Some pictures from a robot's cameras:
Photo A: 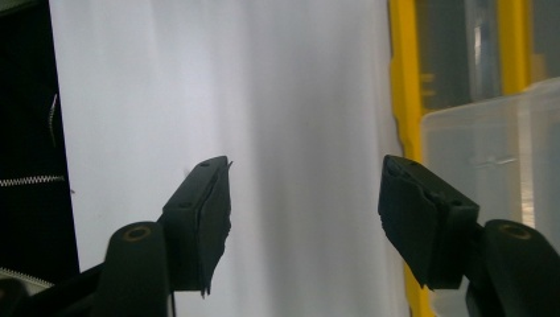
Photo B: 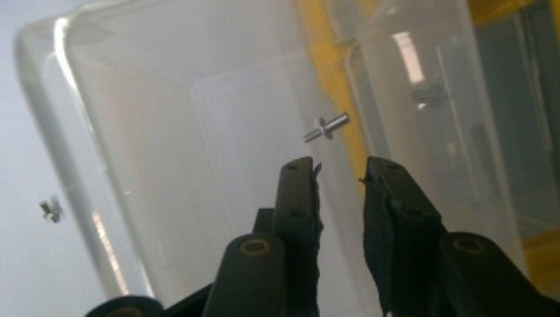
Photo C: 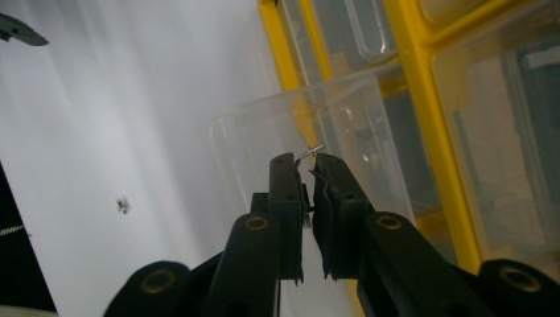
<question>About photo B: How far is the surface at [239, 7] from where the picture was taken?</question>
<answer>25 centimetres or so.</answer>
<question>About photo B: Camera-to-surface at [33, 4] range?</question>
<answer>The camera is 25 centimetres from the surface at [33, 4].</answer>
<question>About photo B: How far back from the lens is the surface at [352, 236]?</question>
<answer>Looks like 27 centimetres.</answer>
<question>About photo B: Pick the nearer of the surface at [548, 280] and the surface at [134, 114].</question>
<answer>Should be the surface at [548, 280].</answer>
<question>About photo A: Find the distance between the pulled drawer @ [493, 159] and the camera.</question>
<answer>Somewhere near 19 centimetres.</answer>
